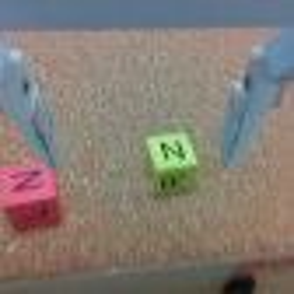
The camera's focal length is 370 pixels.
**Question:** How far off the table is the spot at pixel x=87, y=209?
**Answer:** 0 cm

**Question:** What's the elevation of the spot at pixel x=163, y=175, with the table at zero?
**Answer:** 3 cm

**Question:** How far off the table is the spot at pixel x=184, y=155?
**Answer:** 3 cm

